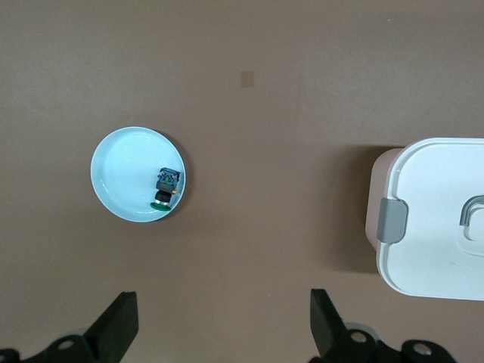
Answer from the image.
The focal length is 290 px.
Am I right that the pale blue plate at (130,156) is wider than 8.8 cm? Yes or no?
yes

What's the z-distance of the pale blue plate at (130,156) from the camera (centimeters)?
57.1 cm

